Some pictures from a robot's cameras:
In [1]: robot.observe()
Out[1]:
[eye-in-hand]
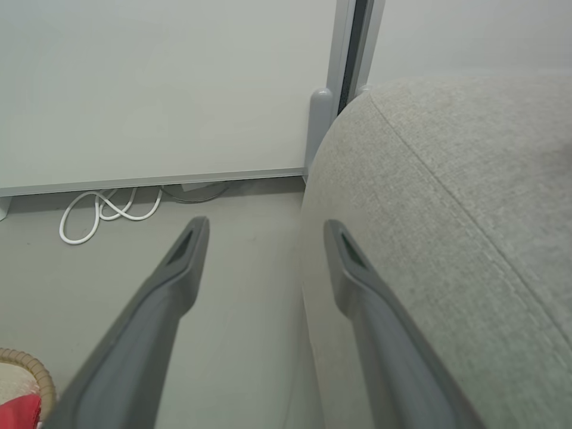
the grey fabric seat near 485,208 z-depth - 128mm
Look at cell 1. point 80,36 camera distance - 387mm
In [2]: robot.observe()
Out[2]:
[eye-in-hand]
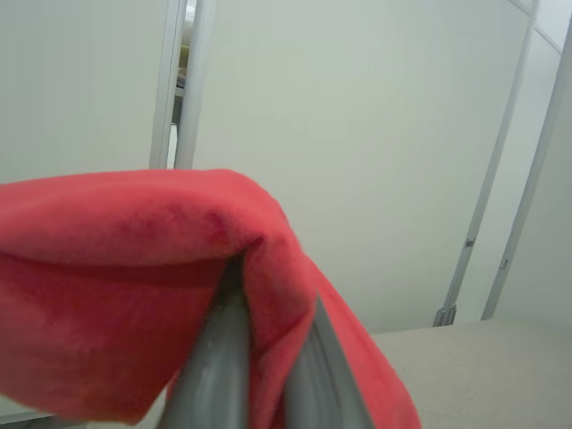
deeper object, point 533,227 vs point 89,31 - Point 533,227
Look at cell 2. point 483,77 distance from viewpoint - 927mm
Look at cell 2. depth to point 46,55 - 412mm
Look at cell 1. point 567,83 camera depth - 198mm
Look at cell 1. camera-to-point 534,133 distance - 150mm
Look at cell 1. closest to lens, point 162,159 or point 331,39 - Point 331,39
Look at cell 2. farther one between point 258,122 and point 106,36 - Point 258,122
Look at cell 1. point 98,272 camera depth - 485mm
